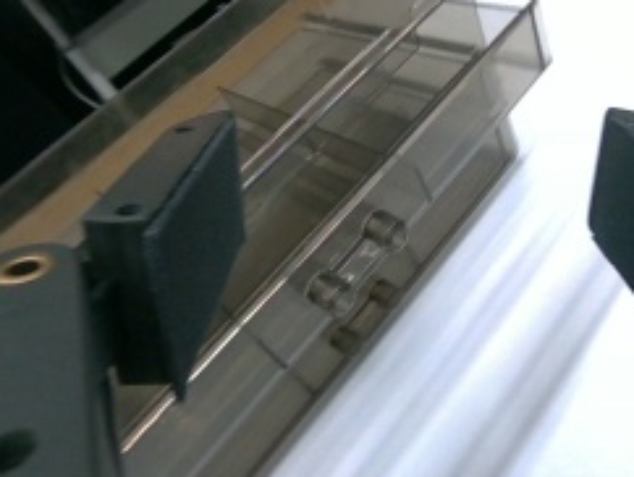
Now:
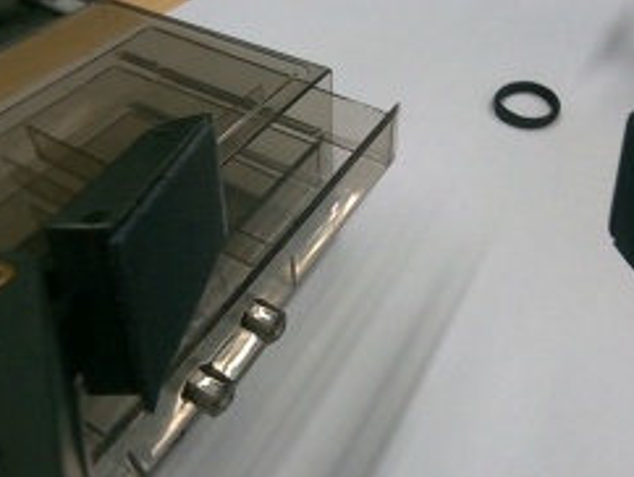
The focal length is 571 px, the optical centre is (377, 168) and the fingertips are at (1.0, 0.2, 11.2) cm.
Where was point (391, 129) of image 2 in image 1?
[533, 28]
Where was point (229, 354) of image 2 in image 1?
[354, 263]
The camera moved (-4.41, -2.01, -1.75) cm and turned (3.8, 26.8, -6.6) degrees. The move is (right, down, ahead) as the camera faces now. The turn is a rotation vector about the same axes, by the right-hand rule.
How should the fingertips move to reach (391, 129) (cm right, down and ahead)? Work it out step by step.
In image 1: (533, 28)
Lens distortion: small
With the camera's turn undone = (533, 28) rotated by (-3.8, -26.8, 6.6) degrees = (273, 73)
Shift in x = 273 - 391 = -118 px
Pixels from centre = 273 - 377 = -104 px
Depth = (focal length × move right - pixels from centre × move ahead) / shift = (571 × (-4.41) - (-104) × (-1.75)) / (-118) = (-2518.11 - 182) / (-118) = -2700.11 / (-118) = 22.9 cm
Right of the camera = (x - centre x) × depth / focal length = (391 - 377) × 22.9 / 571 = 0.6 cm
Down from the camera = (y - centre y) × depth / focal length = (129 - 168) × 22.9 / 571 = -1.6 cm
From the fingertips = (right, down, depth) - fingertips = (0.6, -1.6, 22.9) - (1.0, 0.2, 11.2) = (-0.4, -1.8, 11.7) cm
Between the fingers? no
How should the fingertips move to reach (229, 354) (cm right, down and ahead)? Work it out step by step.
In image 1: (354, 263)
Lens distortion: small
With the camera's turn undone = (354, 263) rotated by (-3.8, -26.8, 6.6) degrees = (41, 299)
Shift in x = 41 - 229 = -188 px
Pixels from centre = 41 - 377 = -336 px
Depth = (focal length × move right - pixels from centre × move ahead) / shift = (571 × (-4.41) - (-336) × (-1.75)) / (-188) = (-2518.11 - 588) / (-188) = -3106.11 / (-188) = 16.5 cm
Right of the camera = (x - centre x) × depth / focal length = (229 - 377) × 16.5 / 571 = -4.3 cm
Down from the camera = (y - centre y) × depth / focal length = (354 - 168) × 16.5 / 571 = 5.4 cm
From the fingertips = (right, down, depth) - fingertips = (-4.3, 5.4, 16.5) - (1.0, 0.2, 11.2) = (-5.3, 5.2, 5.3) cm
Between the fingers? no
